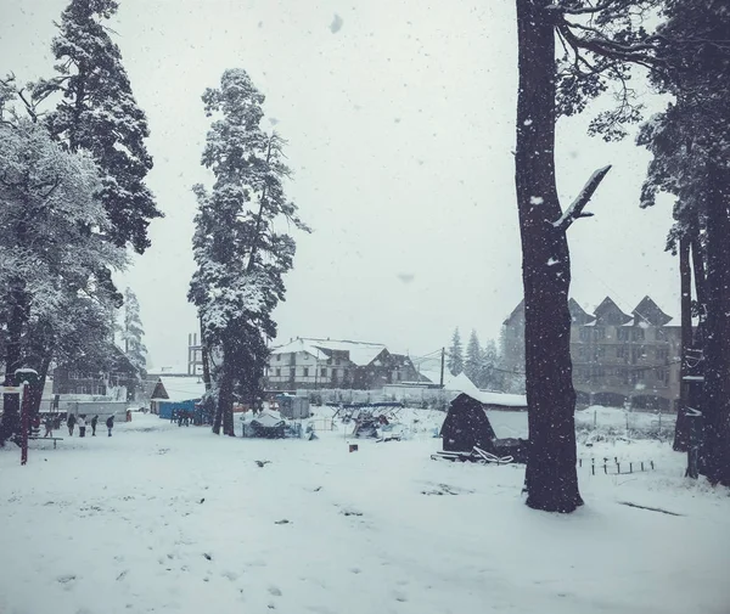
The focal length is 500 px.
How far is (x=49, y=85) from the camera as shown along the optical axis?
807 inches

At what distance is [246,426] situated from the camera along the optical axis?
29.0 meters

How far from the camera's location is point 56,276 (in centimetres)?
1872

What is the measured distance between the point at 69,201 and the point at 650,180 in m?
22.3

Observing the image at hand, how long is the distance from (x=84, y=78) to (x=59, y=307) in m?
10.1

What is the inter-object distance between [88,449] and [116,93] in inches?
594

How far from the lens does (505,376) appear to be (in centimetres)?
7531

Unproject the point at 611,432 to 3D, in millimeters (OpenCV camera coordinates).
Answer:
(15569, 7919, 31391)

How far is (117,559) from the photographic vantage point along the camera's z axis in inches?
241

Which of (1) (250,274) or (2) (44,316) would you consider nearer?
(2) (44,316)

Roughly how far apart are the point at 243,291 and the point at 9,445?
12065 mm

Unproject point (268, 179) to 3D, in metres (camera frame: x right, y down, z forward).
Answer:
(-5.42, -7.16, 27.83)

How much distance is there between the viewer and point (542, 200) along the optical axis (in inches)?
304

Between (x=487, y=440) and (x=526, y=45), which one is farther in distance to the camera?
(x=487, y=440)

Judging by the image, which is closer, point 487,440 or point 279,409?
point 487,440

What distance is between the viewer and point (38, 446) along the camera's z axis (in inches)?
795

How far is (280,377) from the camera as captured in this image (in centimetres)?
7244

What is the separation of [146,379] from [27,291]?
65238mm

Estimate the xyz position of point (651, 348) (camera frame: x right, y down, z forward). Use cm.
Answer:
(3261, 471, 5653)

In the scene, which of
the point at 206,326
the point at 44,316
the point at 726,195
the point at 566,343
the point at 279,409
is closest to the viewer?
the point at 566,343

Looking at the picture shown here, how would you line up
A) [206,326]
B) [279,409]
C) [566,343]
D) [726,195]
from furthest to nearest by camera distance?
[279,409], [206,326], [726,195], [566,343]

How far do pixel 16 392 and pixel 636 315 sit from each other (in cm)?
6063

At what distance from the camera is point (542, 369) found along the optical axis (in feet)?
24.7
